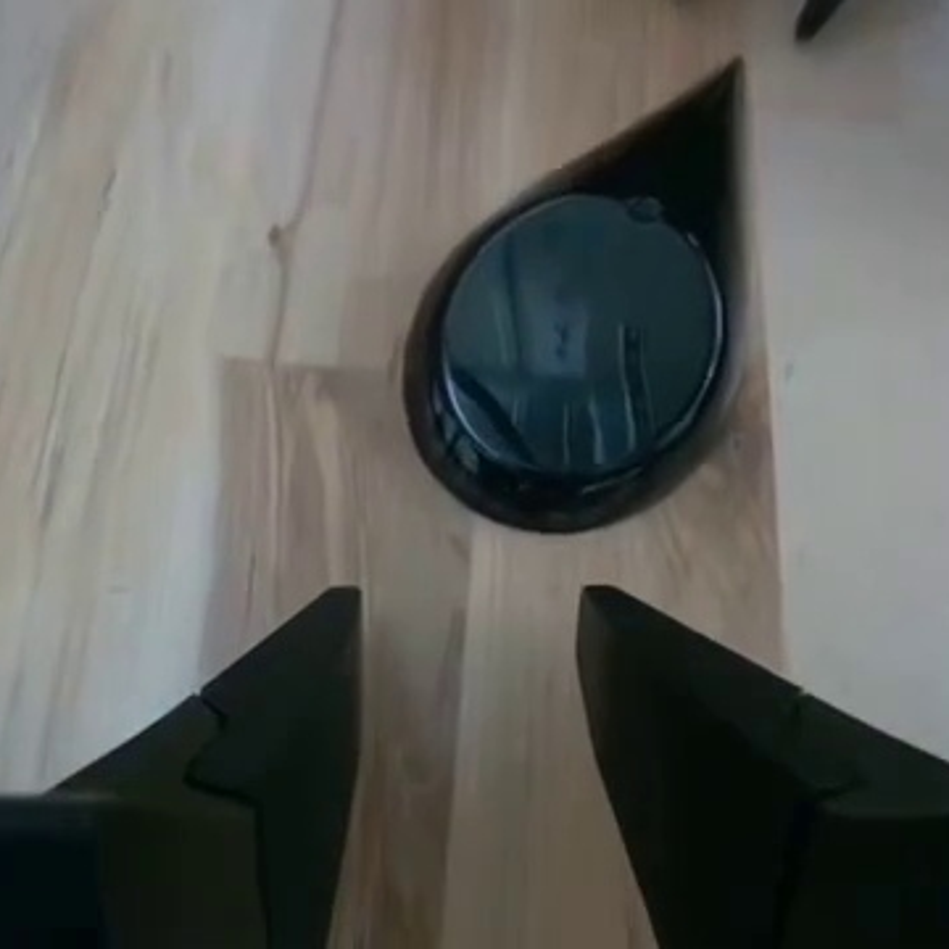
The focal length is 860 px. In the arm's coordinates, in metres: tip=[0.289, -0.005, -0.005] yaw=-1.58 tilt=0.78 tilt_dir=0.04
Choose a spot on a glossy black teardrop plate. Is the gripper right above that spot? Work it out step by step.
Glossy black teardrop plate: pixel (541, 452)
Where the gripper would land: (475, 646)
Gap right in the picture ≈ 0.011 m
Gap up in the picture ≈ 0.027 m
Picture right, in the arm's axes = (cos(yaw), sin(yaw)) = (cos(-1.58), sin(-1.58)) = (-0.009, -1.000)
Picture up, in the arm's axes = (-sin(yaw), cos(yaw)) = (1.000, -0.009)
Move = gap right · picture right + gap up · picture up = 0.011 · (-0.009, -1.000) + 0.027 · (1.000, -0.009) = (0.027, -0.011) m
Goal = tip + move = (0.289, -0.005) + (0.027, -0.011) = (0.316, -0.016) m
Length of the move = √(0.027² + (-0.011)²) = 0.029 m
Lined up (within 0.02 m)? 0.029 ≥ 0.02, so no
